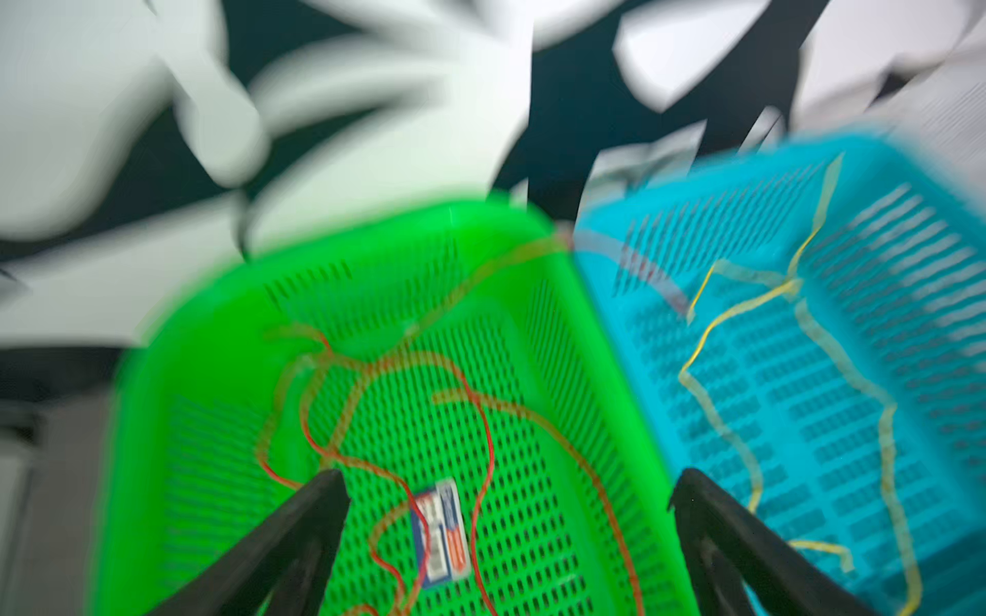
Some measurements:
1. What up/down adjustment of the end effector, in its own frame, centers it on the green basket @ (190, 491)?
Down by 8.8 centimetres
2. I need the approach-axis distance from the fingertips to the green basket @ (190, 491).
Approx. 6.2 centimetres
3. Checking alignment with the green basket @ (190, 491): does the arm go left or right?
Left
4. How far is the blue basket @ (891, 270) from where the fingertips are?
Approx. 34.6 centimetres
